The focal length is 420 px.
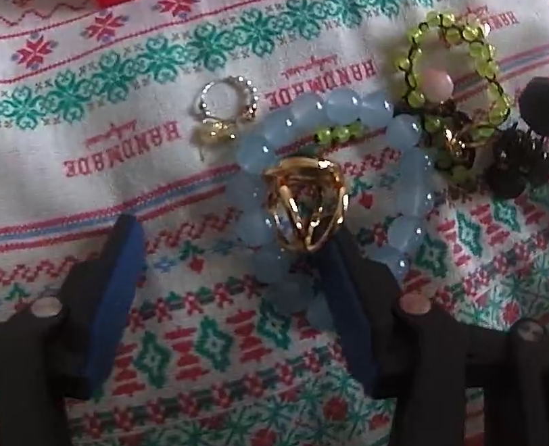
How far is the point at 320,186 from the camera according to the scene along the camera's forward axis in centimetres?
12.3

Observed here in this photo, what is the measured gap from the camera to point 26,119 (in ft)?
0.391

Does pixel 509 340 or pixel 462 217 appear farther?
pixel 462 217

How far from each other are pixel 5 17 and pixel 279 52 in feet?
0.357

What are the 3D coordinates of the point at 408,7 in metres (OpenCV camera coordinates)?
(0.054, -0.079, 0.139)

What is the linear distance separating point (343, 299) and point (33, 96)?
0.389 feet

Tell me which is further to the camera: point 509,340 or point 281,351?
point 281,351

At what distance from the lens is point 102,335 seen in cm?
8.1

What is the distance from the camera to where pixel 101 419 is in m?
0.100

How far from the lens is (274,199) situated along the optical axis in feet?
0.399

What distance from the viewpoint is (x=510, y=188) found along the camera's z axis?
12.9cm

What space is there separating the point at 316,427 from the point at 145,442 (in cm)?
4.6

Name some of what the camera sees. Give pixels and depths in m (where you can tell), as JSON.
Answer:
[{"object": "green bead bracelet", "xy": [447, 63]}, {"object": "small silver ring", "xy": [224, 105]}, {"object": "dark clip", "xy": [518, 157], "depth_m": 0.123}, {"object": "gold ring", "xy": [305, 199]}, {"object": "pale blue bead bracelet", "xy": [408, 130]}]

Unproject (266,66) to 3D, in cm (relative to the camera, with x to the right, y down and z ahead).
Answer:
(-0.2, -5.2, 13.2)

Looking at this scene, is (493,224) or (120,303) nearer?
(120,303)

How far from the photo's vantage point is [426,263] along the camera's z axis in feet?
0.400

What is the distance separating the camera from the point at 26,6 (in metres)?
0.126

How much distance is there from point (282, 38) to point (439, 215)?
0.260 ft
